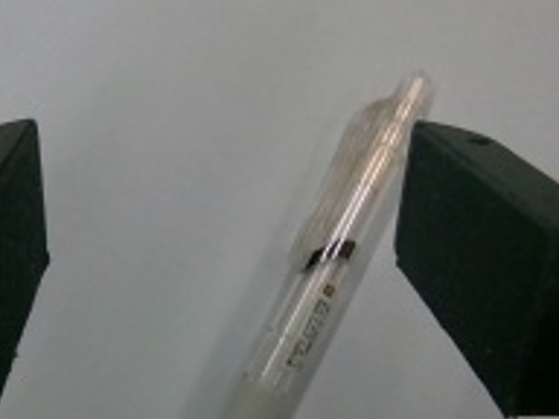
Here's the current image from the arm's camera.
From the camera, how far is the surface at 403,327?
Estimated at 172mm.

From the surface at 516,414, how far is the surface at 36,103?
Roughly 162mm in a straight line.

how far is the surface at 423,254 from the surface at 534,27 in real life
119mm or so.

